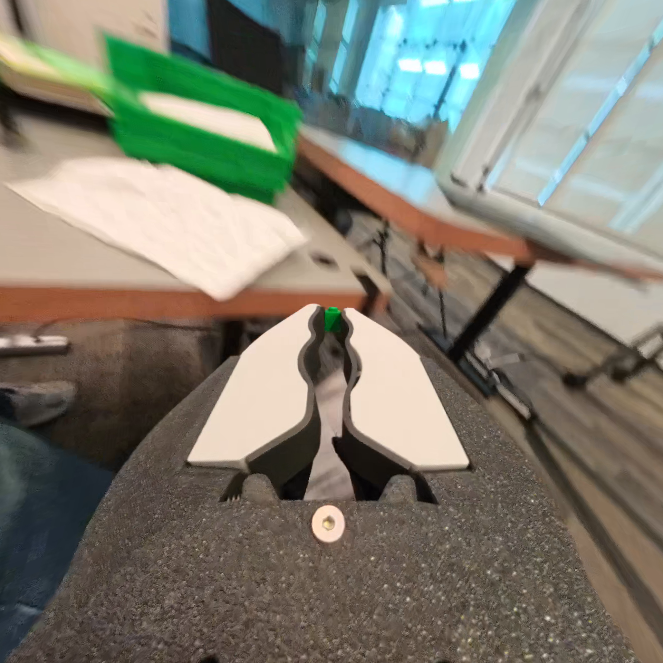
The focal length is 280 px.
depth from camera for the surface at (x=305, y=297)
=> Approximately 0.27 m.
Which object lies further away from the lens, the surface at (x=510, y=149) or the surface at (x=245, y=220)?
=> The surface at (x=510, y=149).
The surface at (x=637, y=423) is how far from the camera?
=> Approximately 1.62 m.
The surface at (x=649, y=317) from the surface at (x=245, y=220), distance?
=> Approximately 3.64 m.
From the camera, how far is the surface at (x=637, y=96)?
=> Approximately 2.52 m.
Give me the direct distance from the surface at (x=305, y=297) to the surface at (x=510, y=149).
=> Approximately 4.41 m.
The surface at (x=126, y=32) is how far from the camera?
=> Approximately 2.63 m.
